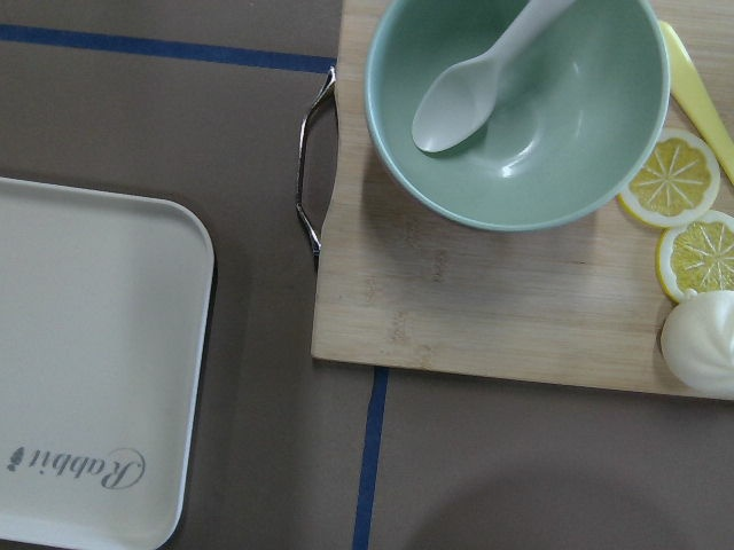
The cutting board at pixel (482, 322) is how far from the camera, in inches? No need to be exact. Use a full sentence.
The cutting board at pixel (482, 322) sits 12 inches from the camera.
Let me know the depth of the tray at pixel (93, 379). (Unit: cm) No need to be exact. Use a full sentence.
Seen from the camera, the tray at pixel (93, 379) lies at a depth of 33 centimeters.
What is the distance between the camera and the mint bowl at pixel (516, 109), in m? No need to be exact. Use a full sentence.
In this image, the depth of the mint bowl at pixel (516, 109) is roughly 0.29 meters.
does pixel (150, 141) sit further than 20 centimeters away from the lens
yes
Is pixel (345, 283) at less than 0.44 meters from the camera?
yes
